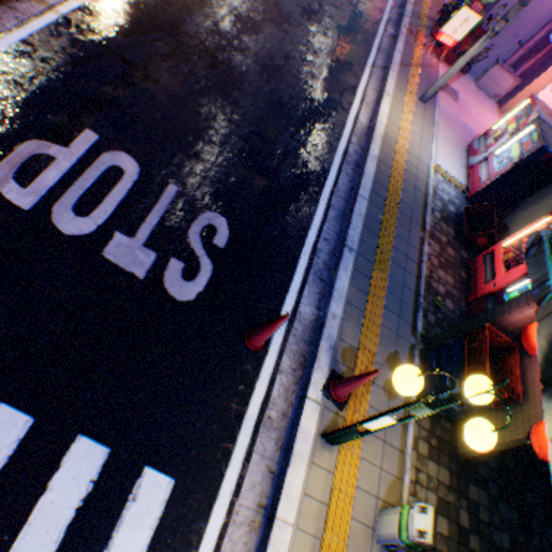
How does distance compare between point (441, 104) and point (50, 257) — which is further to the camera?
point (441, 104)

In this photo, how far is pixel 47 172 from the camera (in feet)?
19.0

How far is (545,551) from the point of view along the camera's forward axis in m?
7.05

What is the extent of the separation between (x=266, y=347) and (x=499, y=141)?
322 inches

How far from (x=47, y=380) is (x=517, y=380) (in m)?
5.81

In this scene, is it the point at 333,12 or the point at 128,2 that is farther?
the point at 333,12

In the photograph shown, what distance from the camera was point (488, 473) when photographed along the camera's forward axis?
7147 millimetres

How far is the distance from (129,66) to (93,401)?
5.17 metres

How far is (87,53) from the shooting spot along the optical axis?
697 cm

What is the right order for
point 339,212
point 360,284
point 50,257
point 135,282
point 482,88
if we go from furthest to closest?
point 482,88 > point 339,212 > point 360,284 > point 135,282 > point 50,257

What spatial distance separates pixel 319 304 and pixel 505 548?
163 inches

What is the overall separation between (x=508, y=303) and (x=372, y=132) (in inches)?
201

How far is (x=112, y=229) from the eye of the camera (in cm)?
591

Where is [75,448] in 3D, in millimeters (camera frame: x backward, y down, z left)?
(-4731, 1595, 1878)

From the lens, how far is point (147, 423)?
5162mm

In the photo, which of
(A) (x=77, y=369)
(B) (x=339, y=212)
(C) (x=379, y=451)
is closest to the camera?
(A) (x=77, y=369)

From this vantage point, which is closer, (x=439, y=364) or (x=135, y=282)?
(x=135, y=282)

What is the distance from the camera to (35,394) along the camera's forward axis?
475cm

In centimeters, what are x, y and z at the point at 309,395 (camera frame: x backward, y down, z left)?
(-609, 147, -43)

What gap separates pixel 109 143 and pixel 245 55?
4114 mm

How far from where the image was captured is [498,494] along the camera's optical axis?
7066 millimetres

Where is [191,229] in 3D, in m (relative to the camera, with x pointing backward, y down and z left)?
(-6.54, -0.67, 1.15)

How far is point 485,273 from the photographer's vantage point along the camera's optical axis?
8762 mm
